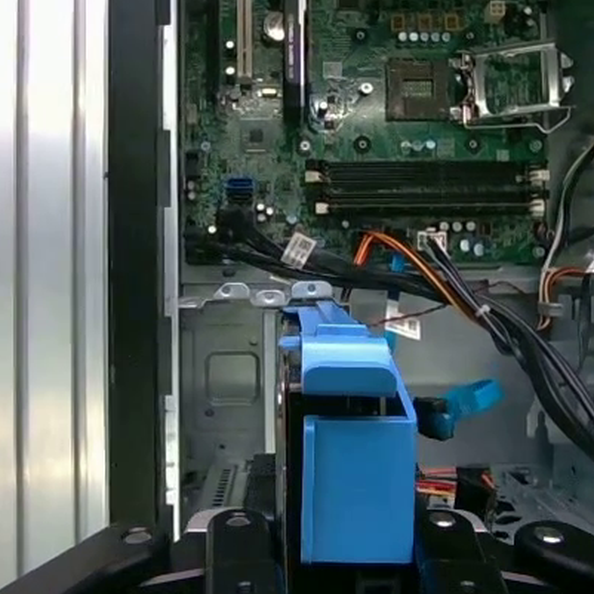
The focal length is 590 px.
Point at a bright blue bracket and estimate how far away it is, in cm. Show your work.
Location: (359, 470)
Edges: (304, 438), (415, 428)
Span in pixels = sqrt((415 - 304)^2 + (438 - 428)^2) = 111 px
Physical span ≈ 2.1 cm
Depth = focal length * physical span / span in pixels = 590 * 2.1 / 111 = 11.2 cm
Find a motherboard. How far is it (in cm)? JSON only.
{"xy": [365, 86], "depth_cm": 39.5}
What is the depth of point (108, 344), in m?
0.232
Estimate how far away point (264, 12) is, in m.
0.395
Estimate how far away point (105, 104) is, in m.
0.238
